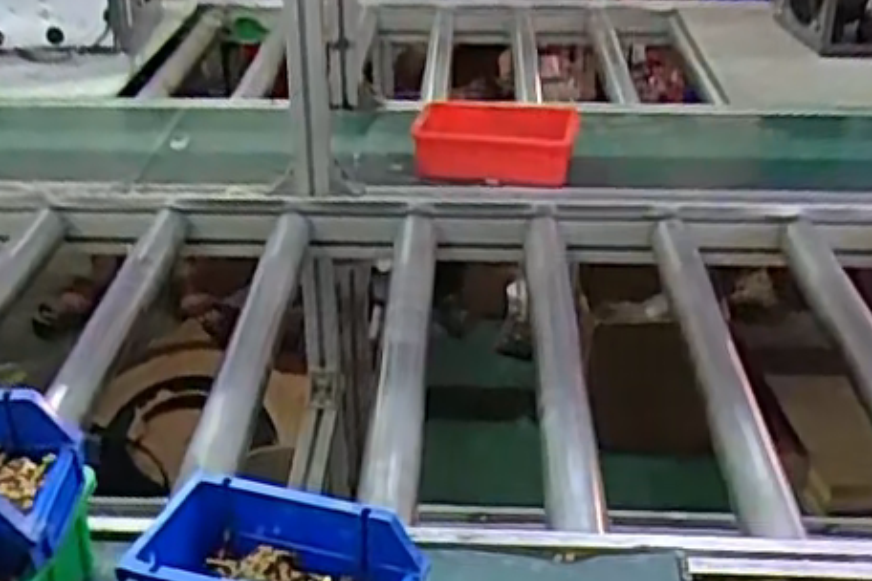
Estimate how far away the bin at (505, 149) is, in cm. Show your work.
Edges: (411, 138), (574, 146)
Real size ~ 19.9 cm
Size in pixels = sqrt((574 - 411)**2 + (146 - 138)**2) = 163 px
Focal length ~ 1120 px
Distance = focal length * real size / size in pixels = 1120 * 19.9 / 163 = 136.7 cm
